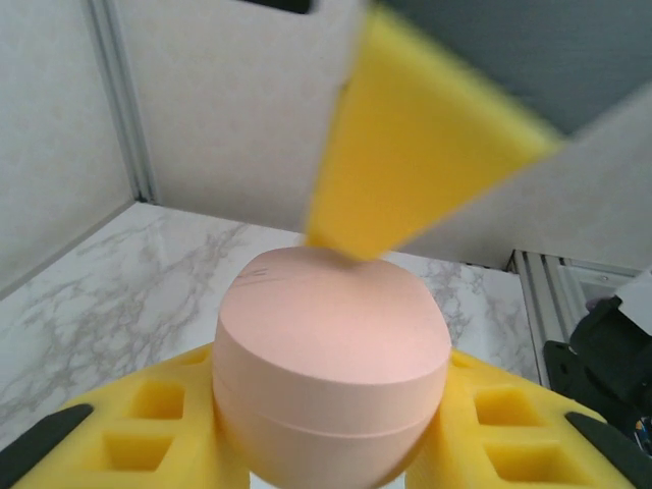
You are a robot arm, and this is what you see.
Which is closer to where the photo was taken from, pixel <577, 299> or the pink case @ <331, 346>?
=> the pink case @ <331, 346>
So which is further, pixel <282, 154> or pixel <322, 316>?
=> pixel <282, 154>
Next, the distance between pixel <577, 299> and the pink case @ <331, 346>. Answer in centimetres. A rough figure will do. Write numbers in words.
=> sixty-six centimetres
How far into the scene is pixel <57, 51>, counting from the camera? Answer in centimetres. A rough figure will do. Write numbers in words.
=> fifty-nine centimetres
I want to know how far pixel <144, 108> is from pixel <413, 321>. Answer in centimetres. A rough figure will do. Write numbers in words.
=> eighty centimetres
Looking at this photo, what's the depth of pixel <413, 321>? Answer in centimetres. A rough figure will do. Write numbers in words.
=> six centimetres
